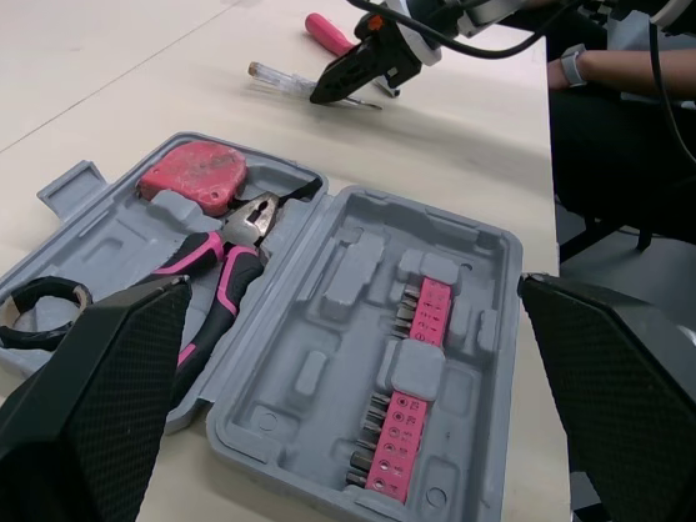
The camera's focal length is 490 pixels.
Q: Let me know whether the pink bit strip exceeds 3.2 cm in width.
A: no
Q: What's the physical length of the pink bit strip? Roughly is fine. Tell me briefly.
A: 4 cm or so.
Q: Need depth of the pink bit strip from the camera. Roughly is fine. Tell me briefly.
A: Maybe 20 cm.
